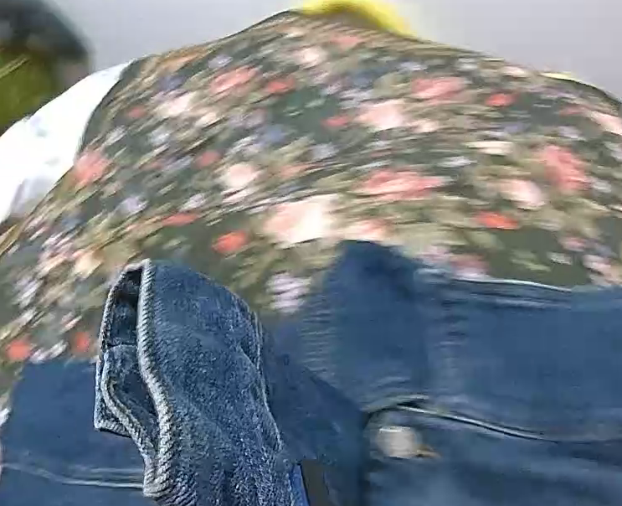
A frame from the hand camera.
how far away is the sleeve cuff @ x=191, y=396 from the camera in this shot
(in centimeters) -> ~11.3 centimeters
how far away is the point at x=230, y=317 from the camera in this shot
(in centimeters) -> ~13.4 centimeters
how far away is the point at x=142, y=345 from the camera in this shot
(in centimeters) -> ~11.3 centimeters
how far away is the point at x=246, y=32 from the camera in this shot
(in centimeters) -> ~71.4 centimeters
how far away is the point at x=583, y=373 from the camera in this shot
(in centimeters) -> ~22.8 centimeters
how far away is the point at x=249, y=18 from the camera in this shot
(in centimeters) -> ~140.2 centimeters
